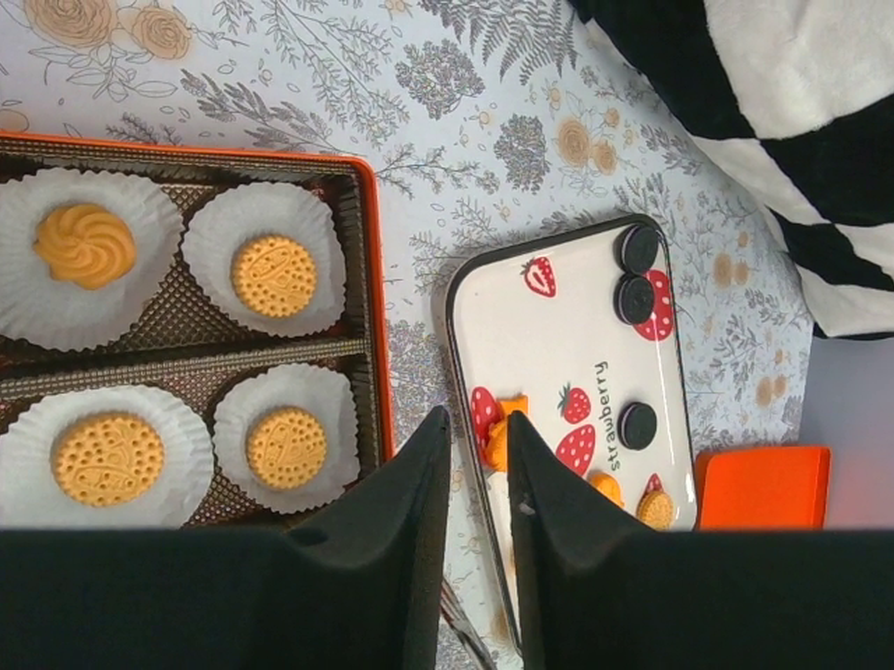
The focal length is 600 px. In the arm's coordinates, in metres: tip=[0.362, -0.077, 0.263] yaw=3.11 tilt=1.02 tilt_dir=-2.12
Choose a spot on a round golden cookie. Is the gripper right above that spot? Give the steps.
Round golden cookie: pixel (109, 454)
Going straight down, the gripper lands at: (215, 360)
Gap right in the picture: about -0.052 m
Gap up in the picture: about -0.046 m
Picture right, in the arm's axes = (cos(yaw), sin(yaw)) = (cos(3.11), sin(3.11)) = (-1.000, 0.032)
Picture up, in the arm's axes = (-sin(yaw), cos(yaw)) = (-0.032, -1.000)
Move = gap right * picture right + gap up * picture up = -0.052 * (-1.000, 0.032) + (-0.046) * (-0.032, -1.000) = (0.053, 0.044) m
Goal = tip + move = (0.362, -0.077) + (0.053, 0.044) = (0.415, -0.033) m
Length of the move = sqrt(0.053^2 + 0.044^2) = 0.069 m
Lined up (within 0.02 m)? 0.069 >= 0.02, so no
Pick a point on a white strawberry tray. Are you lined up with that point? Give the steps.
White strawberry tray: pixel (545, 345)
Going straight down, the gripper lands at: (215, 360)
Gap right in the picture: about 0.265 m
Gap up in the picture: about 0.001 m
Picture right, in the arm's axes = (cos(yaw), sin(yaw)) = (cos(3.11), sin(3.11)) = (-1.000, 0.032)
Picture up, in the arm's axes = (-sin(yaw), cos(yaw)) = (-0.032, -1.000)
Move = gap right * picture right + gap up * picture up = 0.265 * (-1.000, 0.032) + 0.001 * (-0.032, -1.000) = (-0.265, 0.007) m
Goal = tip + move = (0.362, -0.077) + (-0.265, 0.007) = (0.097, -0.070) m
Length of the move = sqrt((-0.265)^2 + 0.007^2) = 0.265 m
Lined up (within 0.02 m)? 0.265 >= 0.02, so no
